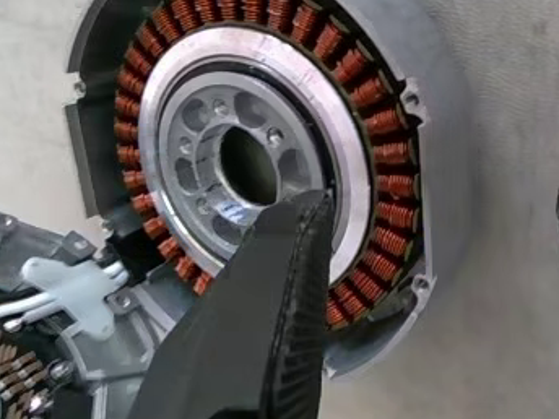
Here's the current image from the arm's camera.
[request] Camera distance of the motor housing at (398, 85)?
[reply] The motor housing at (398, 85) sits about 11.2 centimeters away.
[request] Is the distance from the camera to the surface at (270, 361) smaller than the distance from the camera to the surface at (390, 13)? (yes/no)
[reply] yes
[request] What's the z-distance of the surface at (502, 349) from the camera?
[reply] Its depth is about 14.5 centimeters.
